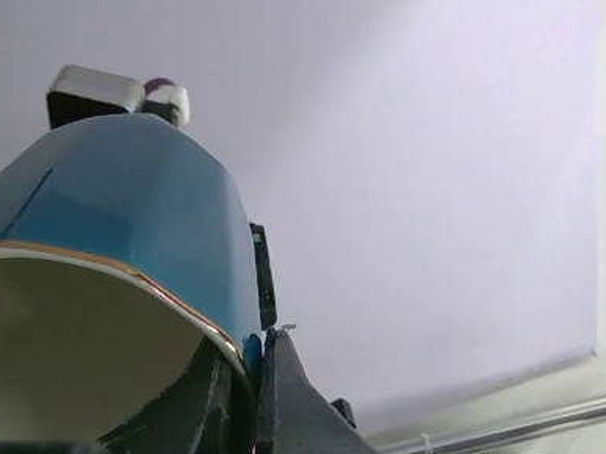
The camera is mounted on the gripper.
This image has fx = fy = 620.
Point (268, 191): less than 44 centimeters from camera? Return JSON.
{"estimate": false}
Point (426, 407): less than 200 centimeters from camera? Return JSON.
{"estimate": true}
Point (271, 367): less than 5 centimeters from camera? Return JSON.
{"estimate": false}
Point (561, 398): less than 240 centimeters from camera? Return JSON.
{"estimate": true}
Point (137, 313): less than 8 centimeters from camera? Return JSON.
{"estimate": false}
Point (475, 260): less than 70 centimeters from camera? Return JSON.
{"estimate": false}
